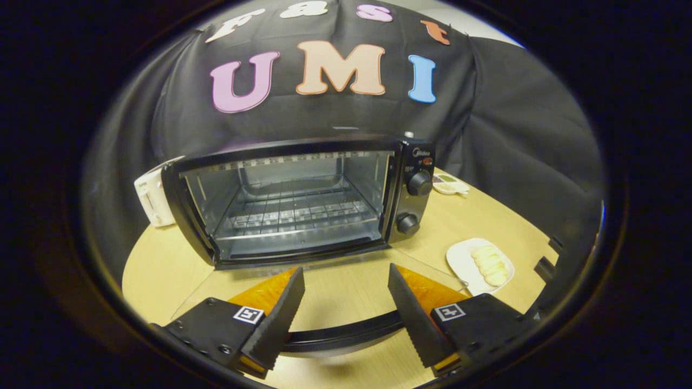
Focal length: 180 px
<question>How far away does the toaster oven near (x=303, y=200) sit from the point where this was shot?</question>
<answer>37.1 centimeters, roughly.</answer>
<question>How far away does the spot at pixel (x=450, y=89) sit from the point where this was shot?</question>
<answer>60.8 centimeters, roughly.</answer>
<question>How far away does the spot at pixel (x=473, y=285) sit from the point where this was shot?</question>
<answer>19.9 centimeters, roughly.</answer>
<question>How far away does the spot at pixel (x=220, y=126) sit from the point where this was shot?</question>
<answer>50.5 centimeters, roughly.</answer>
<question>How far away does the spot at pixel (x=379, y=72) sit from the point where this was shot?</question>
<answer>52.6 centimeters, roughly.</answer>
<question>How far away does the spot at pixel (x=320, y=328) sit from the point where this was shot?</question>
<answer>16.1 centimeters, roughly.</answer>
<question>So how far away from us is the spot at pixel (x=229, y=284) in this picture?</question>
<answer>Roughly 20.1 centimeters from the viewpoint.</answer>
